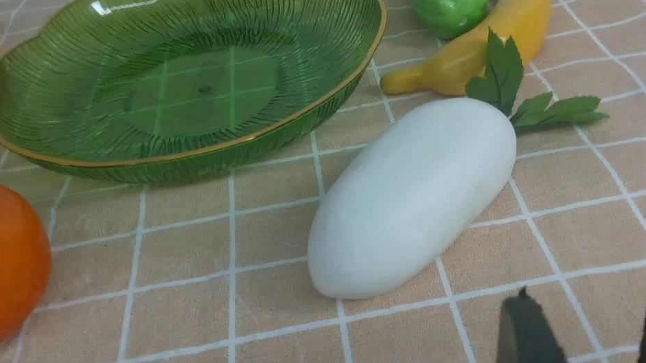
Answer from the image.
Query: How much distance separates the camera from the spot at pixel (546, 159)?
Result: ~33.1 centimetres
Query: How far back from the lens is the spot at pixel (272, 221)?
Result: ~32.7 centimetres
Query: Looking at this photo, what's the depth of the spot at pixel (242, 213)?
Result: ~33.6 centimetres
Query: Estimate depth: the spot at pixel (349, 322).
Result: ~27.2 centimetres
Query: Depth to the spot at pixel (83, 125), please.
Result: ~42.3 centimetres
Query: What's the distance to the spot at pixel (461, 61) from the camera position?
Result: ~37.7 centimetres
